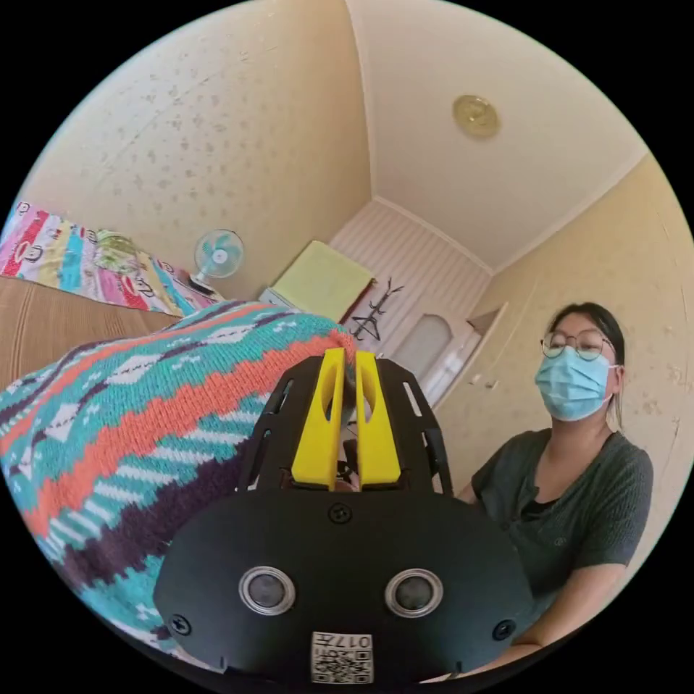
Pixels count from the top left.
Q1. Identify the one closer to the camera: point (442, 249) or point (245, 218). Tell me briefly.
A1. Point (245, 218), it seems.

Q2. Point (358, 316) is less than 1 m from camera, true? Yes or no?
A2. no

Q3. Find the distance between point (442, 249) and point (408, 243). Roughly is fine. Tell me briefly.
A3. Roughly 0.6 m.

